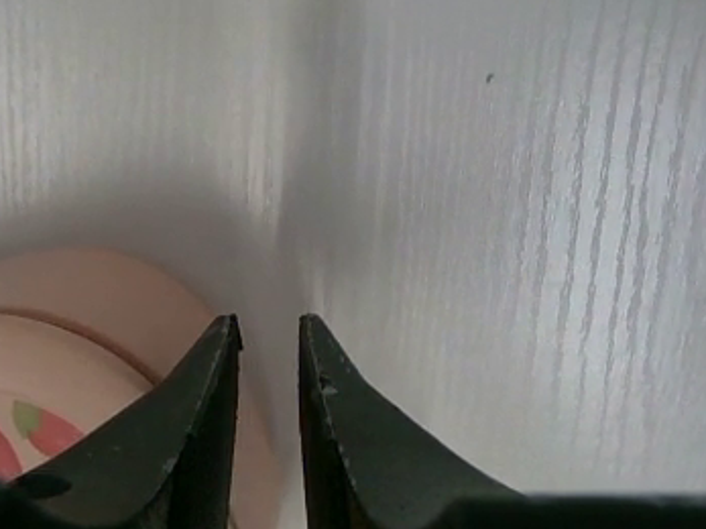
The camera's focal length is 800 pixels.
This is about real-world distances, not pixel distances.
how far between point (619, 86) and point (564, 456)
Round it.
approx 3 in
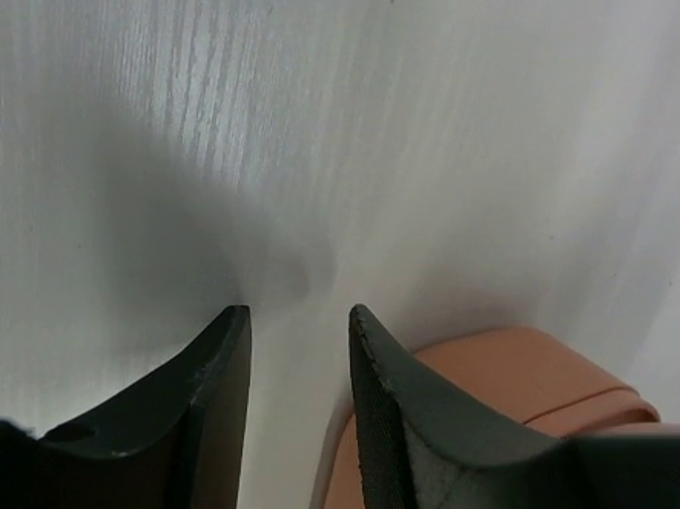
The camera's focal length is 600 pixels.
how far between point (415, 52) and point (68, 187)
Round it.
approx 3 in
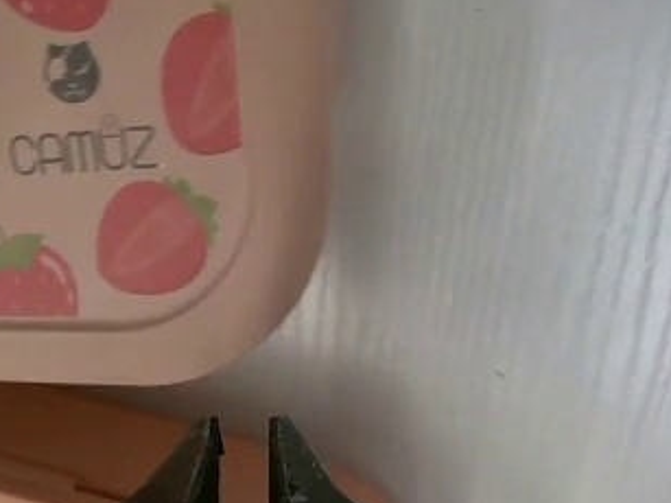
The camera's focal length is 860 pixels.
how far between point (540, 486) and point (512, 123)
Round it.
approx 3 in
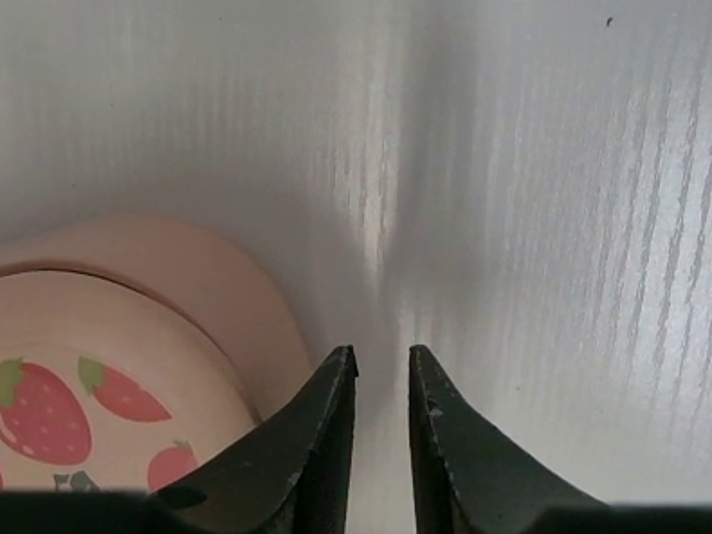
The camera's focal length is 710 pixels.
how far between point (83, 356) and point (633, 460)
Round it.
approx 5 in
